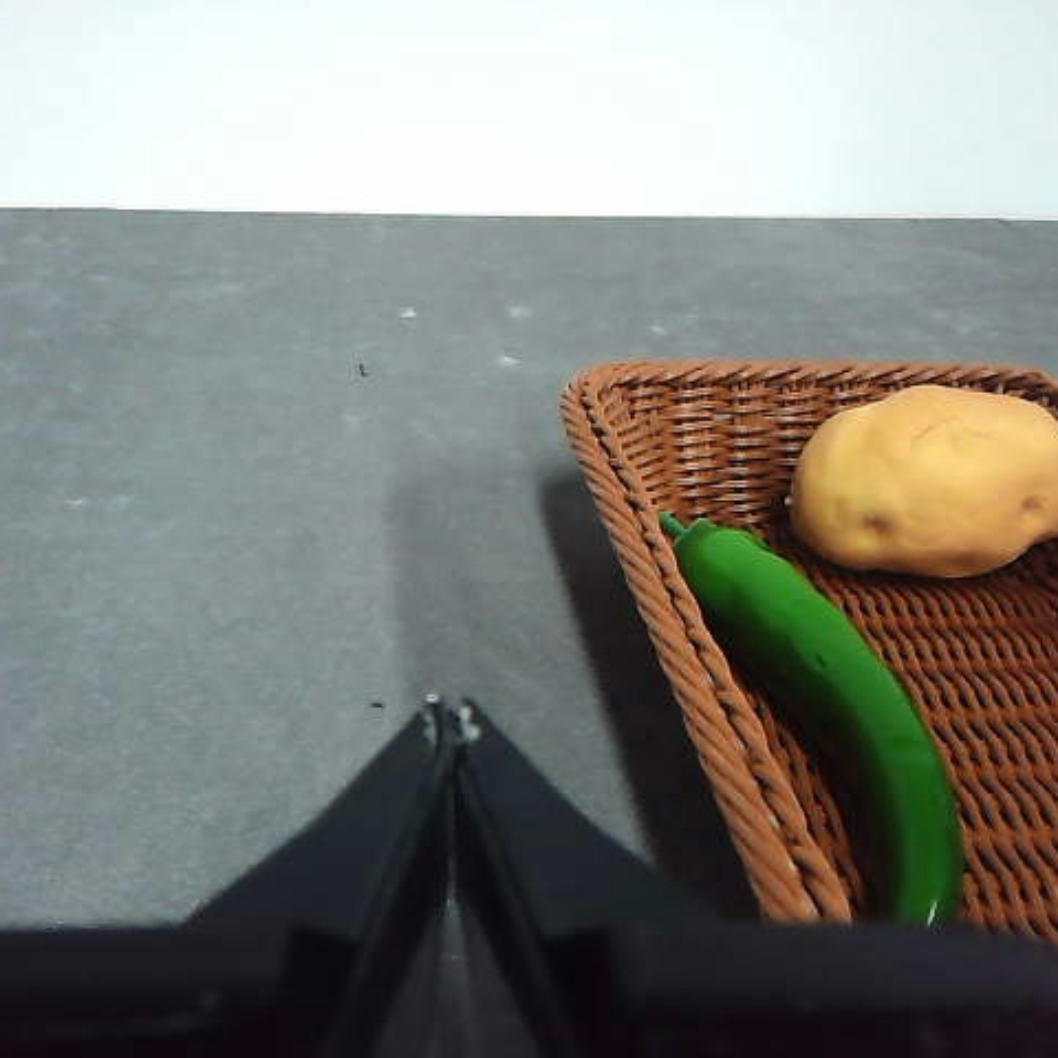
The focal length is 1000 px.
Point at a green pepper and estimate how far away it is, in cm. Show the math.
Location: (803, 651)
Edges: (730, 530), (955, 904)
Apparent size = sqrt((955 - 730)**2 + (904 - 530)**2) = 436 px
Actual size ~ 12.3 cm
Distance = focal length * actual size / apparent size = 1000 * 12.3 / 436 = 28.2 cm
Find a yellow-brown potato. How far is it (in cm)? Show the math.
Location: (931, 479)
Edges: (927, 575), (946, 388)
Apparent size = sqrt((946 - 927)**2 + (575 - 388)**2) = 188 px
Actual size ~ 6.3 cm
Distance = focal length * actual size / apparent size = 1000 * 6.3 / 188 = 33.5 cm
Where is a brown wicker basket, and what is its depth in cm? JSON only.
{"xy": [1015, 660], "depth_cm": 31.4}
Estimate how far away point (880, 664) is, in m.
0.267
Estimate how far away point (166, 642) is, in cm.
32.0
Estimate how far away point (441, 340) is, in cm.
54.3
